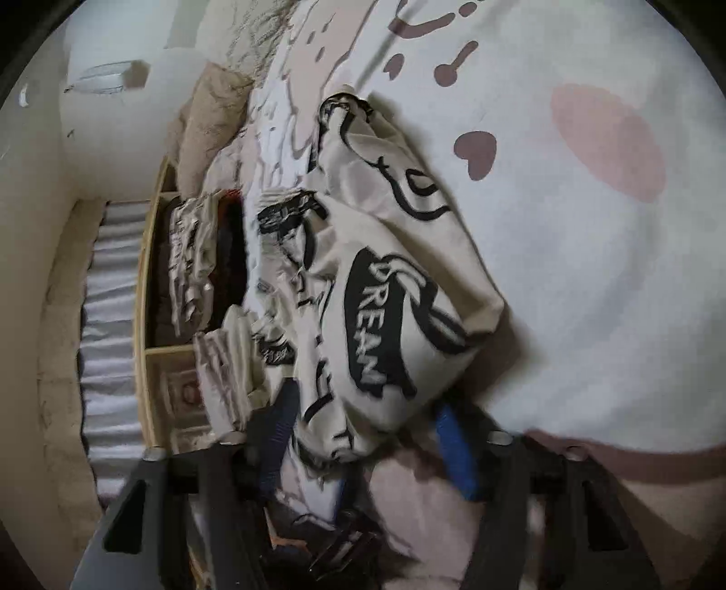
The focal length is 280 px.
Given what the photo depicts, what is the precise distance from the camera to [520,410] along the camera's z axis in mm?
84

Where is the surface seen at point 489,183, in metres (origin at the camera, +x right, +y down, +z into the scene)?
(0.047, -0.048, 0.091)

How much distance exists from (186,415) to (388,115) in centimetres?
94.2

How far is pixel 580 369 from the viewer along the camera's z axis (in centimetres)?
6.5

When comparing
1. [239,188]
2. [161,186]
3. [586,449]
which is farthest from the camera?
[161,186]

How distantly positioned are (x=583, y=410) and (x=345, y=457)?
0.122 m

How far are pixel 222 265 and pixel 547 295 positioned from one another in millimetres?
571

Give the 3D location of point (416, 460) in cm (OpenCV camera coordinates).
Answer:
(2.7, 7.9, 13.0)

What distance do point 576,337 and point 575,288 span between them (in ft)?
0.049

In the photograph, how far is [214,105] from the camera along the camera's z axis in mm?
565

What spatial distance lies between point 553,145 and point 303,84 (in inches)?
13.35

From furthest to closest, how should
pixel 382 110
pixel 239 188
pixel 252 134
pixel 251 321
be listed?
1. pixel 239 188
2. pixel 252 134
3. pixel 251 321
4. pixel 382 110

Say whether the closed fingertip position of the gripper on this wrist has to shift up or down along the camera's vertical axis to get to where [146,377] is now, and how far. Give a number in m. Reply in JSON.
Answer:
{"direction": "down", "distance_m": 0.160}

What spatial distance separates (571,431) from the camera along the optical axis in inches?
2.60

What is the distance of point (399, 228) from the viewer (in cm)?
11.2

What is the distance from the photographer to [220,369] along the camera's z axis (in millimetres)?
414

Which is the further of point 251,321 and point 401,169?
point 251,321

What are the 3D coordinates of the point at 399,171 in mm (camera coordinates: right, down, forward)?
(15, -61, 111)

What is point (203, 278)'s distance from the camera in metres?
0.489

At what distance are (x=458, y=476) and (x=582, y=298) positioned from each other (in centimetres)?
6.9

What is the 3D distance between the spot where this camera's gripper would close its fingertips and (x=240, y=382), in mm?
355

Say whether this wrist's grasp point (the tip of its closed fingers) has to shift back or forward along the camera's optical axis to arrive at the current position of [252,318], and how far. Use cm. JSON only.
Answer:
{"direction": "forward", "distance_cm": 32.4}

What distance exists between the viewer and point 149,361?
25.75 inches

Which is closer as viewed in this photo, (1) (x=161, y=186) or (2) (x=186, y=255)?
(2) (x=186, y=255)

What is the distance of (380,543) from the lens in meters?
0.162

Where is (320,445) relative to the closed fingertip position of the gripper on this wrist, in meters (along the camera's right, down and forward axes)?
(-0.027, 0.041, 0.015)

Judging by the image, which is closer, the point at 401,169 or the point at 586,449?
the point at 586,449
